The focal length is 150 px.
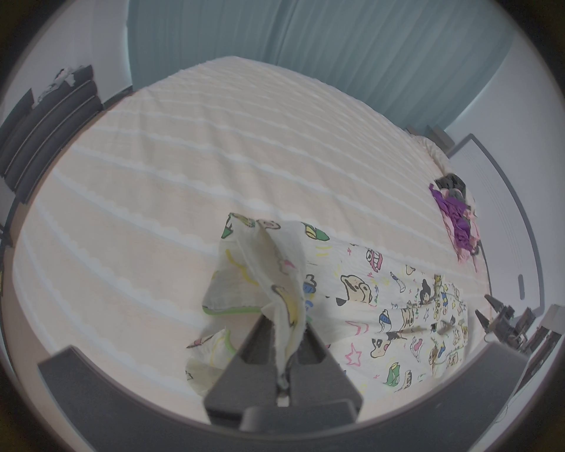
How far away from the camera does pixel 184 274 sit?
0.142 m

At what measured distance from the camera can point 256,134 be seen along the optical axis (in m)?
0.274

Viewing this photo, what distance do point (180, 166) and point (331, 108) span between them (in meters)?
0.572

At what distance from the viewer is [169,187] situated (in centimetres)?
17.7

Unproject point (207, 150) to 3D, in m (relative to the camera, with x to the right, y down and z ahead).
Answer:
(-0.122, -0.126, 0.222)

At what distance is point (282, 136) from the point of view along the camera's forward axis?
294mm

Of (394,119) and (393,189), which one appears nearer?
(393,189)

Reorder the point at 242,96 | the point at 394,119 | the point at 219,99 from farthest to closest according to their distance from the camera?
1. the point at 394,119
2. the point at 242,96
3. the point at 219,99

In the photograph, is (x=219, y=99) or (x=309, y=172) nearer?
(x=309, y=172)

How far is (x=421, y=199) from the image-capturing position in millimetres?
392

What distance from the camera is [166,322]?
4.50 inches

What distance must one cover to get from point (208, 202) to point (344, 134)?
0.429 metres

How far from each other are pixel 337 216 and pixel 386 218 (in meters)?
0.133

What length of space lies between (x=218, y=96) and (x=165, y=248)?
41.7cm

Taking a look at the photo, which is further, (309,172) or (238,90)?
(238,90)

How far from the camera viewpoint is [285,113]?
1.152 feet

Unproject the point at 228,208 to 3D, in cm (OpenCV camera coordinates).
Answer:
(-6.9, -2.3, 18.9)

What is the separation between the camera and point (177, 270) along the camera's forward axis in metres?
0.141

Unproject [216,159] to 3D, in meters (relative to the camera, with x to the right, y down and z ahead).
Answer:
(-0.102, -0.104, 0.218)

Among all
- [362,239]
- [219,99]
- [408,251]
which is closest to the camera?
[362,239]

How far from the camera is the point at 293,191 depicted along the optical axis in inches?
9.19

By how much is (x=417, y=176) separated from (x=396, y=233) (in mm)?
433

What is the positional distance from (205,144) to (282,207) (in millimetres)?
172
